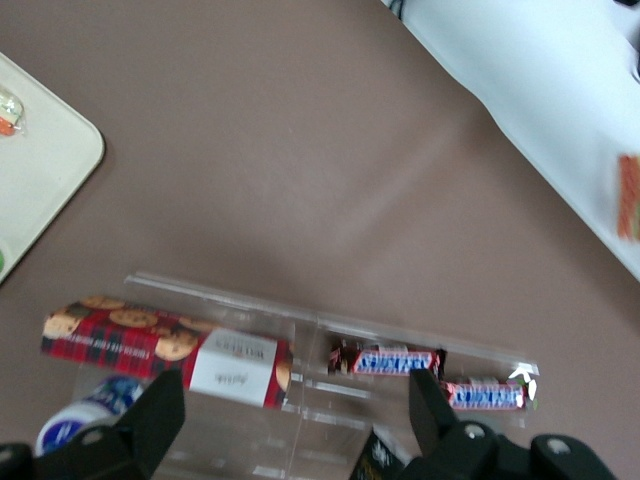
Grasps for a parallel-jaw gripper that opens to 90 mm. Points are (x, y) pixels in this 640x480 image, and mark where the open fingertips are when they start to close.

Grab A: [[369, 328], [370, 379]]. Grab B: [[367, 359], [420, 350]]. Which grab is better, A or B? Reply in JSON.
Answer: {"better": "A", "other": "too_narrow"}

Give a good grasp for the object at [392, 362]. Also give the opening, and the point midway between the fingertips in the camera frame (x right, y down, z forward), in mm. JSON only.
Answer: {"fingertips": [[391, 329], [393, 379]], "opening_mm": 62, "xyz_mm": [84, 141, 476]}

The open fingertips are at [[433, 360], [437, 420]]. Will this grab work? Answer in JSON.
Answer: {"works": false, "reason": "off_balance"}

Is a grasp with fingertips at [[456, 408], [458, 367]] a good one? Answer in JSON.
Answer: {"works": true}

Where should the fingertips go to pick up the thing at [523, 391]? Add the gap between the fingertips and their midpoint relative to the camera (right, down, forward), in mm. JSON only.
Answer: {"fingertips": [[492, 412], [506, 362]], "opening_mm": 67, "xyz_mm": [223, 187, 486]}

